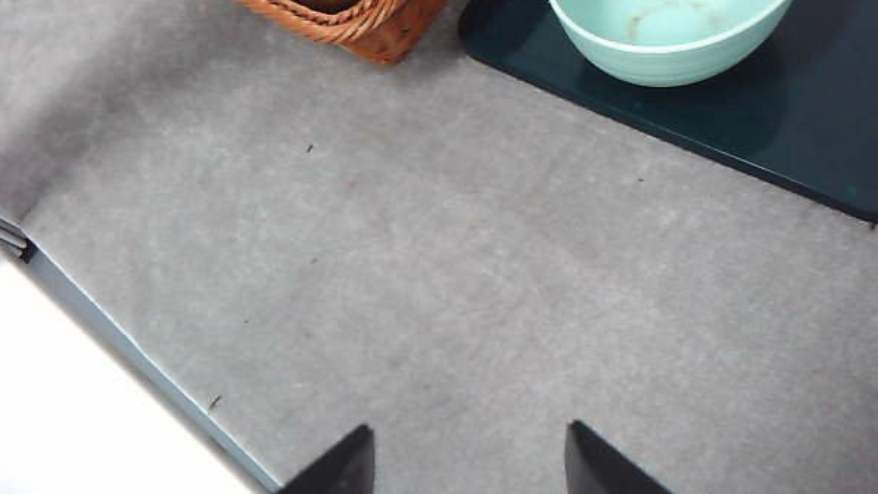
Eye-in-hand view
The distance separating the teal bowl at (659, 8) from the fingertips is 32 centimetres.
In the photo, the dark tray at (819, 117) is found to the right of the gripper.
The forward distance from the fingertips along the gripper's axis to the dark tray is 22 centimetres.
To point straight at the dark tray, the robot's hand shifts in its camera picture up.
